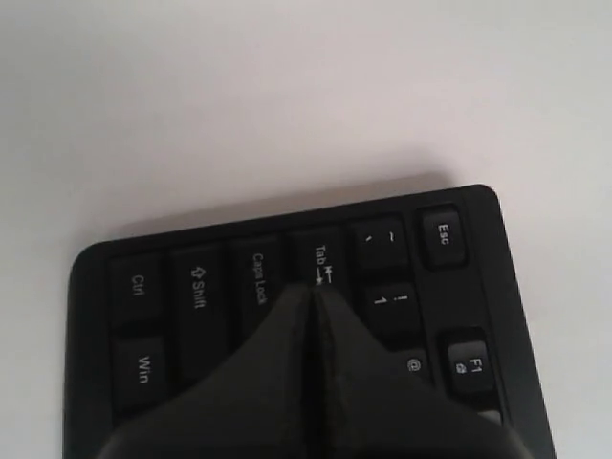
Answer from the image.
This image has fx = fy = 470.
**Question:** How far off is the point at x=35, y=289 from whoever took this picture? No need to be exact.
**Answer:** 0.16 m

**Question:** For the log: distance between the point at x=35, y=289 and the point at x=459, y=267? No need to be exact.
**Answer:** 0.14 m

**Question:** Estimate the camera's range to the point at x=360, y=120. No need to be exact.
**Answer:** 0.17 m

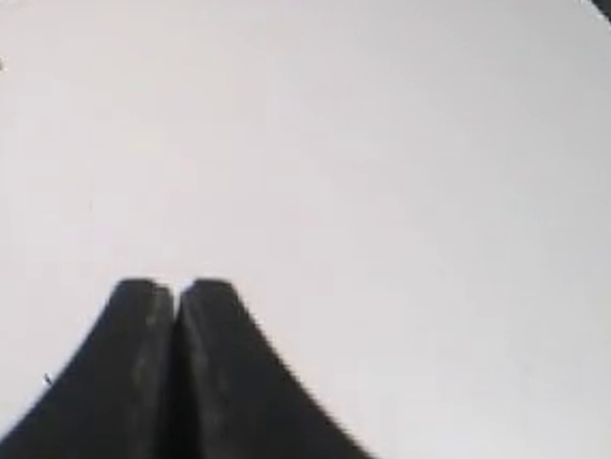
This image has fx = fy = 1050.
**Question:** How far off is the point at x=127, y=262 from whoever took this picture? No need to be exact.
**Answer:** 0.43 m

**Question:** For the log: distance between the point at x=271, y=112 and the point at x=127, y=262? No need to be exact.
**Answer:** 0.11 m

**Question:** Estimate the camera's range to the point at x=271, y=112. No need to be exact.
**Answer:** 0.51 m

